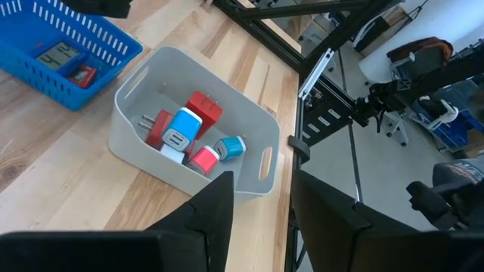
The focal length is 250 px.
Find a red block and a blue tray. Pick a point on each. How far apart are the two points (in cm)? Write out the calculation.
Red block: pixel (200, 104), depth ≈ 32.3 cm
Blue tray: pixel (39, 22), depth ≈ 30.7 cm
Difference across the image ≈ 22.6 cm
Depth difference = 32.3 - 30.7 = 1.6 cm
Distance = √(difference across the image² + depth difference²) = √(22.6² + 1.6²) = 22.7 cm
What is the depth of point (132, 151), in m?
0.261
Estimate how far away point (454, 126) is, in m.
4.377
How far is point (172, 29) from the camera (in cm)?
47.0
